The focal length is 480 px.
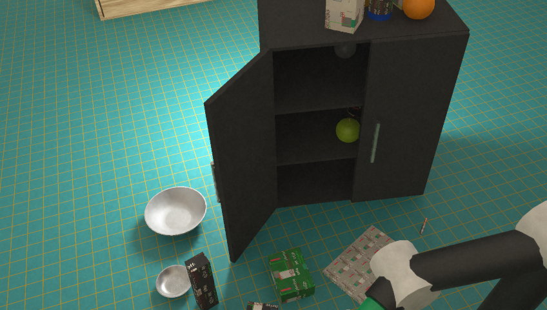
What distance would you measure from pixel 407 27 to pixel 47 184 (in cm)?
115.6

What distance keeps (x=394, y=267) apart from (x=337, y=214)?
53.6cm

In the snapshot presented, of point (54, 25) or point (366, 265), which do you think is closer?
point (366, 265)

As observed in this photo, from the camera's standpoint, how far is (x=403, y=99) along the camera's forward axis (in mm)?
1144

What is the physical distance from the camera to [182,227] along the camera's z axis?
53.35 inches

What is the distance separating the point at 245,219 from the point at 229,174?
0.692 feet

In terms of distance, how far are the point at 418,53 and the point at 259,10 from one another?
15.44 inches

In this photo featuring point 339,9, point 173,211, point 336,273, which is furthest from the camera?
point 173,211

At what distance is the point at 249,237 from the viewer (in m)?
1.29

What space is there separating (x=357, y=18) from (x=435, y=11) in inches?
8.01

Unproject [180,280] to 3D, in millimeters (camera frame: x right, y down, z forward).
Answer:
(-239, 324, 1233)

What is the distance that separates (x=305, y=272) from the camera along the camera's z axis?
1.19 m

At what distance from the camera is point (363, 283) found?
47.37 inches

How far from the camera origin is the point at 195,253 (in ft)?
4.25

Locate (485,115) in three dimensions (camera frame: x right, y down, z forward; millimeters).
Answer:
(736, -136, 1660)

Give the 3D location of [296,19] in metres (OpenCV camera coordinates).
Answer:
(0.053, -0.311, 1.101)

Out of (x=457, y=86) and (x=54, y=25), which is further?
(x=54, y=25)

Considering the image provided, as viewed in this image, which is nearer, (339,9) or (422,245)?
(339,9)

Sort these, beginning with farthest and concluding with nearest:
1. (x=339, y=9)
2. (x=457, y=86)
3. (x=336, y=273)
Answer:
(x=457, y=86), (x=336, y=273), (x=339, y=9)

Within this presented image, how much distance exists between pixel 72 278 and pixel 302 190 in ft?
2.21

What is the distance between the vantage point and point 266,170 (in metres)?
1.23

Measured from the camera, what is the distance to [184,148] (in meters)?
1.59

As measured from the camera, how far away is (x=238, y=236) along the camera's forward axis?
1.23 m
